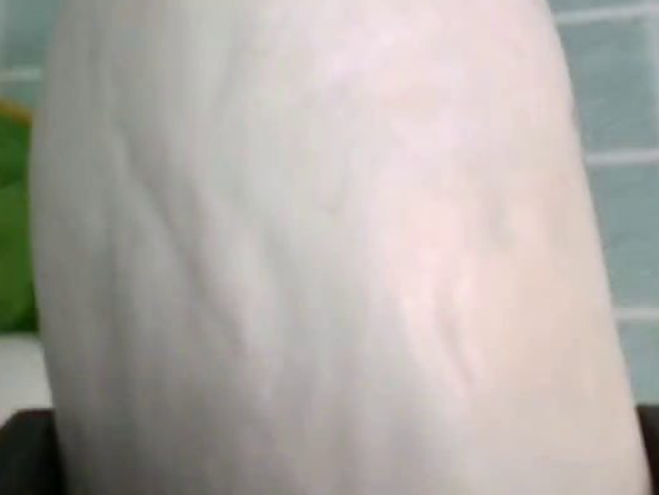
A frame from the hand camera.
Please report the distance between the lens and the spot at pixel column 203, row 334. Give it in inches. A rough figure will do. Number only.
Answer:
3
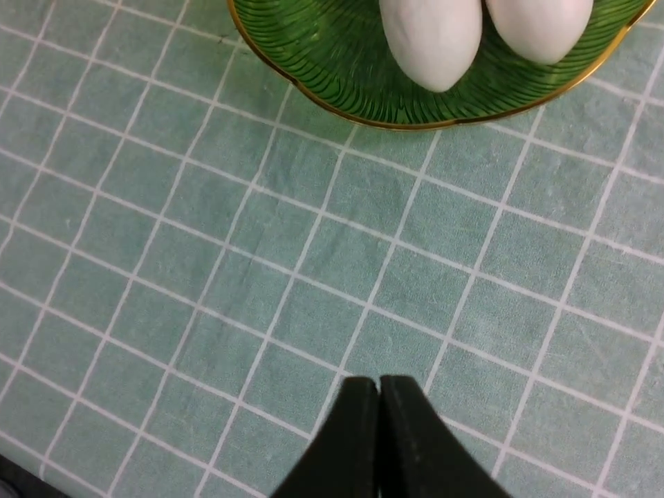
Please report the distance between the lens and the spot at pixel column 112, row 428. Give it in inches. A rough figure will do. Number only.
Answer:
15
